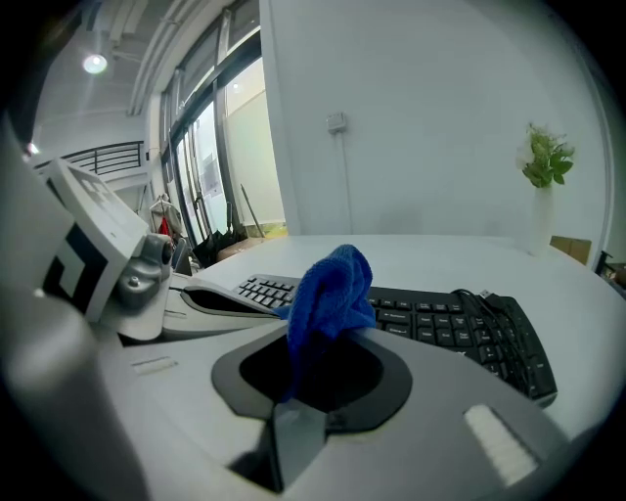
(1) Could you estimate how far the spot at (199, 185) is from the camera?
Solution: 170.1cm
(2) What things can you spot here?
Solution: Blue cloth, black keyboard, vase with greenery, white table, windows.
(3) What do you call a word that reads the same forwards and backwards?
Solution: A word like that is called a palindrome.
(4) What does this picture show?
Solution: It shows a wide-angle view of a gripper with a blue cloth at a white table that has a black keyboard and a vase of greenery on it.
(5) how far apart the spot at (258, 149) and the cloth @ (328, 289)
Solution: 149.8cm
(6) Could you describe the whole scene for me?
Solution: A gripper is holding a bunched-up blue cloth above a white table, with a black keyboard just behind it. A white vase of leafy stems stands toward the right, against a plain pale wall. On the left are tall dark-framed windows and a ceiling with pipes and a bright lamp.
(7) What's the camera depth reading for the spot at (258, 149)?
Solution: 115.2cm
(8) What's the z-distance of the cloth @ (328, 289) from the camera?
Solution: 7.8cm
